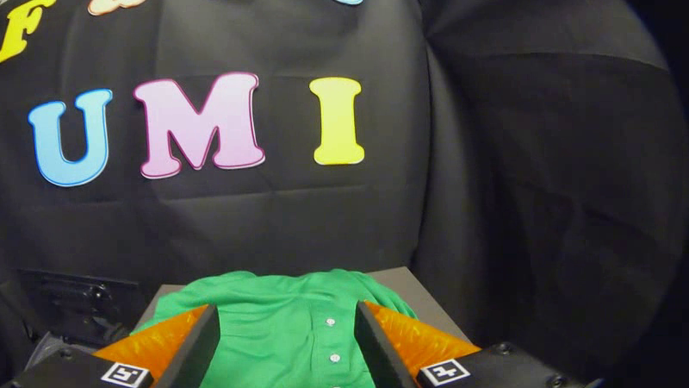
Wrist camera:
Question: Tell me the distance from the viewpoint to the black cloth wall near (247, 213).
A: 39.9 cm B: 145.7 cm C: 76.3 cm D: 278.3 cm
Answer: C

Question: So is the green shirt near (282, 351) further from the camera than 10 cm, would you say?
A: Yes B: No
Answer: A

Question: The point at (351, 316) further away than the point at (86, 45)?
A: No B: Yes
Answer: A

Question: Estimate how far from the lens the point at (262, 205) is.
A: 26.3 cm B: 37.7 cm C: 54.1 cm D: 77.7 cm
Answer: D

Question: Distance of the point at (473, 311) from the lens?
A: 129.6 cm B: 76.8 cm
Answer: B

Question: Tell me: the point at (418, 77) or the point at (205, 230), which is nearer the camera?
A: the point at (205, 230) B: the point at (418, 77)
Answer: A

Question: How far is the point at (316, 169) from where the picture was taken?
A: 31.6 cm B: 82.3 cm C: 132.9 cm D: 51.0 cm
Answer: B

Question: Tell me the distance between the green shirt near (282, 351) and the black cloth wall near (247, 213).
A: 260.4 cm B: 60.2 cm C: 125.2 cm
Answer: B

